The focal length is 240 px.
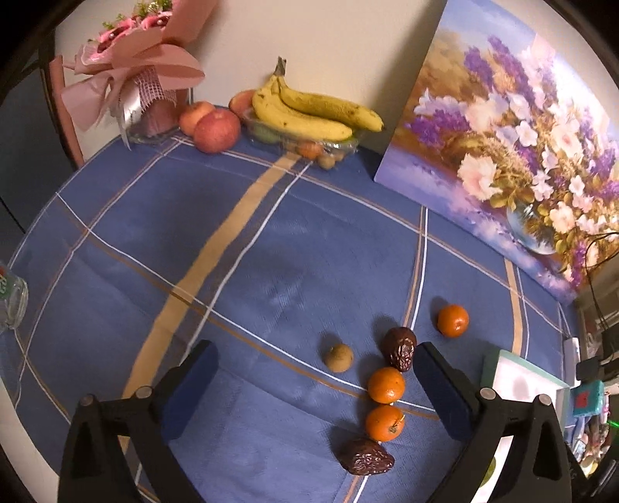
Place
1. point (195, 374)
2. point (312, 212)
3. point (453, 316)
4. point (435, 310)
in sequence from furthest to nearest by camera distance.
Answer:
point (312, 212) → point (435, 310) → point (453, 316) → point (195, 374)

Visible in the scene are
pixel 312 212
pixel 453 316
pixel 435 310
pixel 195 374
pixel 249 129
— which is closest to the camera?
pixel 195 374

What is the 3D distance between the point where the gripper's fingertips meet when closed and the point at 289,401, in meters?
0.099

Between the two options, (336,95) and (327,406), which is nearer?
(327,406)

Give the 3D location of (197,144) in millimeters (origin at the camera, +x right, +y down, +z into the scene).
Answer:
(-179, -198, 299)

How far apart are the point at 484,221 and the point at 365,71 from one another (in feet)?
1.040

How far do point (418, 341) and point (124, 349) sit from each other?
0.308 metres

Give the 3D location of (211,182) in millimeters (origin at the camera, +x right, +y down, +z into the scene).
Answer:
(-141, -123, 290)

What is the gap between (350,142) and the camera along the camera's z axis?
0.310m

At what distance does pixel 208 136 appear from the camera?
0.287 m

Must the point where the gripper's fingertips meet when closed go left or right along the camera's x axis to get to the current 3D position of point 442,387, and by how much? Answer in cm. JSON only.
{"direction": "right", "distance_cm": 5.2}

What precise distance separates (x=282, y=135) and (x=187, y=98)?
22.7 centimetres

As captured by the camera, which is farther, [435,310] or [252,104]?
[252,104]

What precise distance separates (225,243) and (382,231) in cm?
19.2

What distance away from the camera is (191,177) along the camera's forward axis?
11.40 inches

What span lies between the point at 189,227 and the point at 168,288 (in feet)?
0.260

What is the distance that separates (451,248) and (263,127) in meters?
0.336

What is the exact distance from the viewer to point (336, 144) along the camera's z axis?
1.002 feet

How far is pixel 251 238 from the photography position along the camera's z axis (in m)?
0.257

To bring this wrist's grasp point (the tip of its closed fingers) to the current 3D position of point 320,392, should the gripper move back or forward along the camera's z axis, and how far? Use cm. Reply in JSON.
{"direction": "forward", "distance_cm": 6.4}

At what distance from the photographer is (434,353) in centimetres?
9.0

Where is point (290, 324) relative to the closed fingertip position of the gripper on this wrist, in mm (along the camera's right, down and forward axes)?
(-21, 16, 90)

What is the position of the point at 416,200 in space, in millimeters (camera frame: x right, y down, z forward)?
(166, -114, 346)

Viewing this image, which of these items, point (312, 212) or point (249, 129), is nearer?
point (312, 212)

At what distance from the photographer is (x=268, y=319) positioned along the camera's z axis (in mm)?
219

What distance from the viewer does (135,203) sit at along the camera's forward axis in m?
0.252

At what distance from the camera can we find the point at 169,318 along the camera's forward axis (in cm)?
19.7
